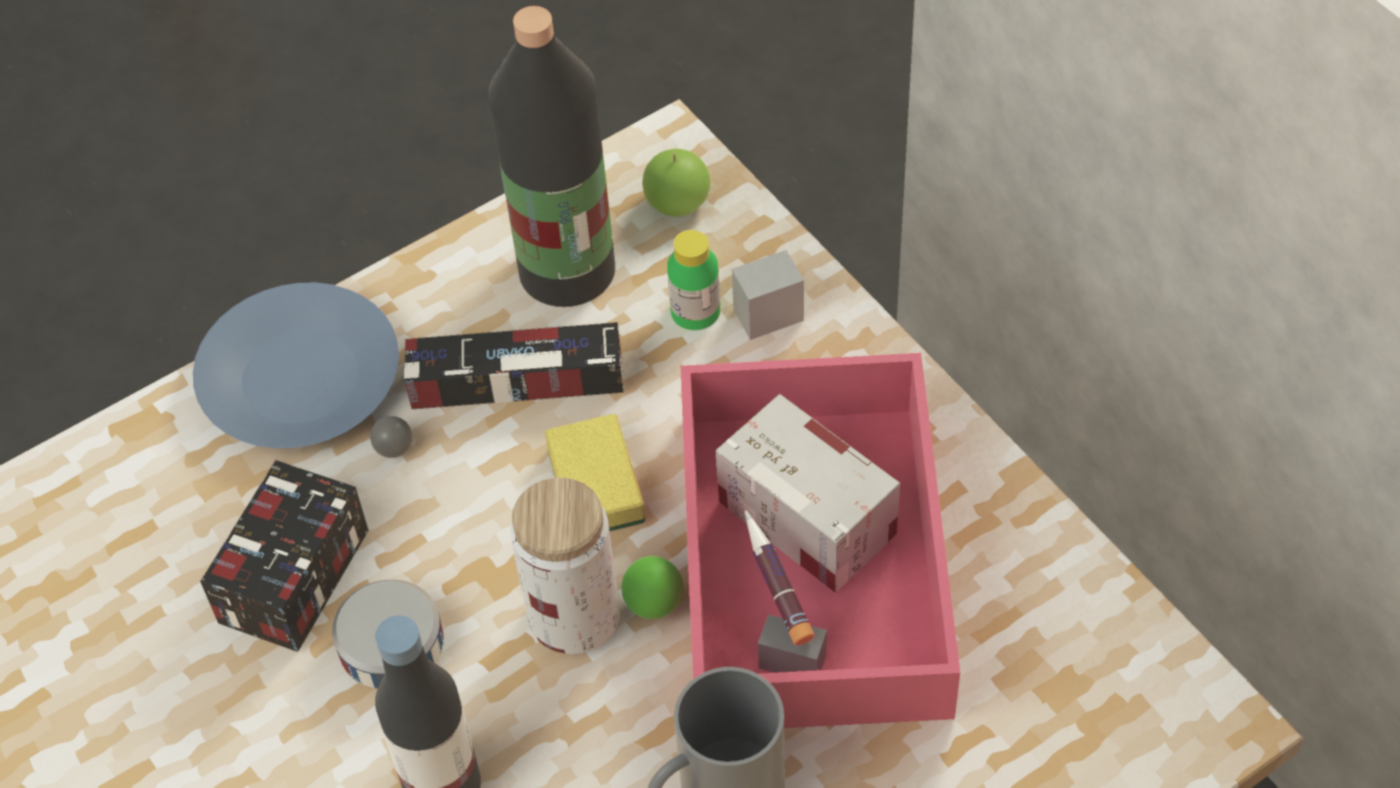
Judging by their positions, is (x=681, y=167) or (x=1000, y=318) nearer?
(x=681, y=167)

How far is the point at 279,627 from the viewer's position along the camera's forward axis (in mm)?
1727

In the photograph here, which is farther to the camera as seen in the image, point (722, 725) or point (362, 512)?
point (362, 512)

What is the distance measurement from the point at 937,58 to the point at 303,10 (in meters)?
1.282

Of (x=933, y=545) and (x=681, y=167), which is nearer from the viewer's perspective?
(x=933, y=545)

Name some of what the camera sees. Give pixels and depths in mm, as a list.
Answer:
- bottle (421, 713): 1541 mm

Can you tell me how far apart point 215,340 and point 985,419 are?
0.674 meters

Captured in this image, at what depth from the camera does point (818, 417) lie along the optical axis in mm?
1865

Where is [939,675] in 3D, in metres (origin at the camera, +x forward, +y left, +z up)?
(1.638, -0.179, -0.211)

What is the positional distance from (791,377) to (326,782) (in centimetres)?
49.8

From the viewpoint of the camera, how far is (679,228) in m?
1.998

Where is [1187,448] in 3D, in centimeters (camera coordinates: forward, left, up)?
(222.3, -49.5, -5.5)

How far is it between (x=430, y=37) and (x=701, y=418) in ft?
4.811

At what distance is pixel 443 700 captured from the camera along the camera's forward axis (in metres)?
1.550

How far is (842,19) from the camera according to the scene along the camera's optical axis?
3158mm

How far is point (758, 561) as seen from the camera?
1.709 m

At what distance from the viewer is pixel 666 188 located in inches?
77.34

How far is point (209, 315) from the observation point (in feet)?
9.458
